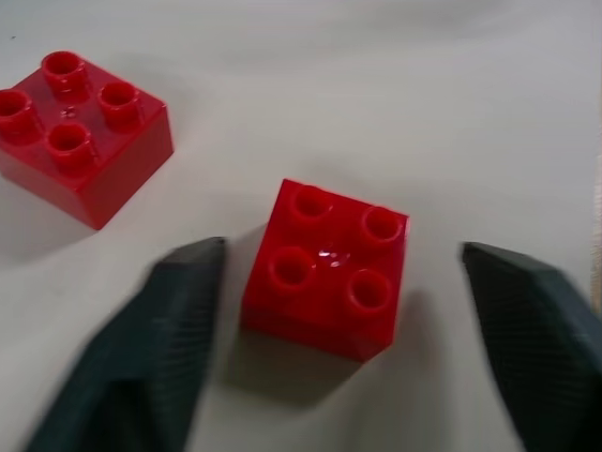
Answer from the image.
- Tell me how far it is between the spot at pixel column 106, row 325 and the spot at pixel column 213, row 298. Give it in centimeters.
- 2.8 cm
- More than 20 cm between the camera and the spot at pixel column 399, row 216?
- nope
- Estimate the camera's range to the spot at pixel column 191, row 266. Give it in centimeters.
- 8.7 cm
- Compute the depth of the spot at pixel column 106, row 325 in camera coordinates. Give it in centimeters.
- 7.2 cm
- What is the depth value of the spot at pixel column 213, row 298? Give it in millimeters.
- 96 mm
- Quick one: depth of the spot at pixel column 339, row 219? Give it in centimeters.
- 9.5 cm
